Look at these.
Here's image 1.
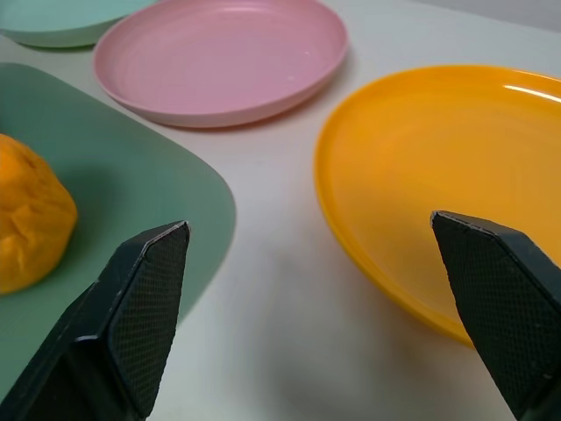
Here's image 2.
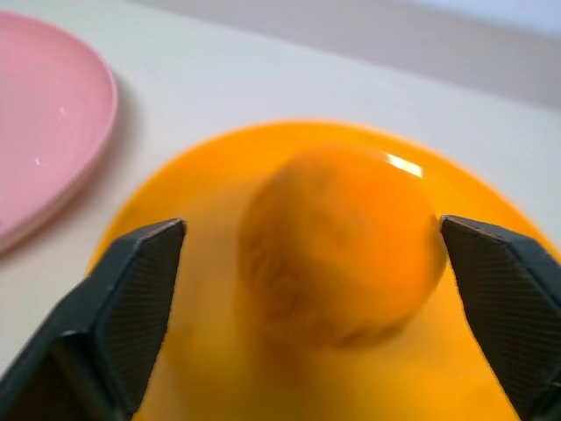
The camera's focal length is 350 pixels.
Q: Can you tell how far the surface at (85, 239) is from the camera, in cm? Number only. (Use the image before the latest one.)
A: 17.9
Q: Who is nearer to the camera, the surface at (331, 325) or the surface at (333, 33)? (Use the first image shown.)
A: surface at (331, 325)
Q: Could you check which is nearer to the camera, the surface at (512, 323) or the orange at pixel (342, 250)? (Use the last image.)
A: surface at (512, 323)
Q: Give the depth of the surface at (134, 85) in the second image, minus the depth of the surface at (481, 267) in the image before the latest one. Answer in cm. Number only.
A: 13.9
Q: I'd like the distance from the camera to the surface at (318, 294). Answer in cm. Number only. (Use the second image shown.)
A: 9.1
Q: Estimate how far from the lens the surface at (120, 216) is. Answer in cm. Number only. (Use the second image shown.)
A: 13.6
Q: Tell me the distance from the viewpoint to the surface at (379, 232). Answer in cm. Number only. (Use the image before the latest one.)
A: 16.9
